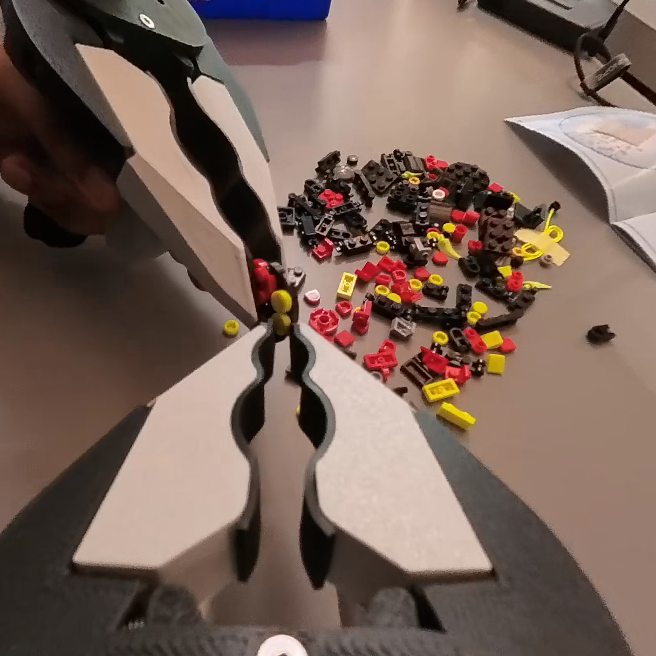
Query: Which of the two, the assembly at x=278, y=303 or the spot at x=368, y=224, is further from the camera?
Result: spot at x=368, y=224
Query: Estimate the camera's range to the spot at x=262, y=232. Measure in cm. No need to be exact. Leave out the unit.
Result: 16
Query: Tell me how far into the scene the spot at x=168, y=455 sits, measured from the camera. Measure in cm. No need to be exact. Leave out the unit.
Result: 8
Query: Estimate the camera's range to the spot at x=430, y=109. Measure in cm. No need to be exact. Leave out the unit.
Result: 38
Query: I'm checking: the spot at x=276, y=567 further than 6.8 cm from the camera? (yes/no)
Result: yes
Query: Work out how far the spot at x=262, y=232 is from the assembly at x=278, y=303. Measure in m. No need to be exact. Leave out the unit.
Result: 0.03
